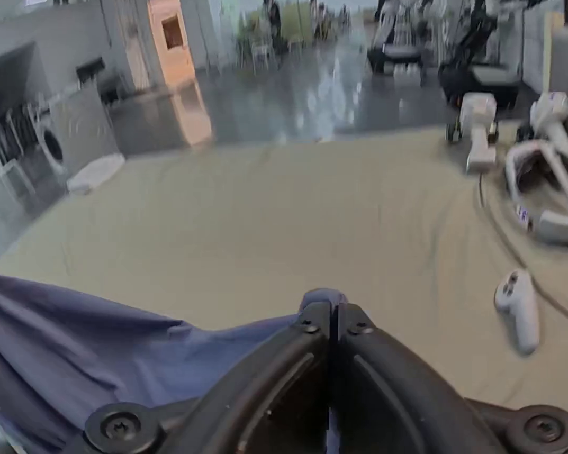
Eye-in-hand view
the surface at (x=502, y=200) camera depth:
1.8 ft
depth at the surface at (x=178, y=318):
1.8 ft
nearest pick (the surface at (x=414, y=91), the surface at (x=473, y=7)):
The surface at (x=473, y=7)
the surface at (x=88, y=65) camera depth:
18.3 ft
the surface at (x=277, y=94) camera depth:
12.1 ft
